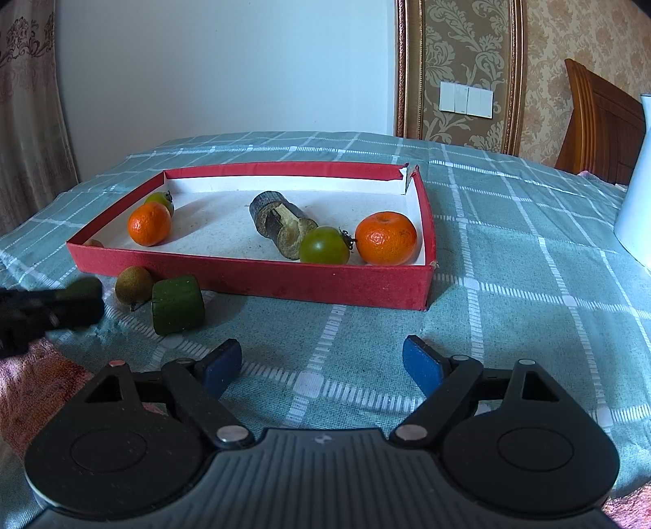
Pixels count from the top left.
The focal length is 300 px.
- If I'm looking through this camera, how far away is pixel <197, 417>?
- Around 0.061 m.
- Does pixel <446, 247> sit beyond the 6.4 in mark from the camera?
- yes
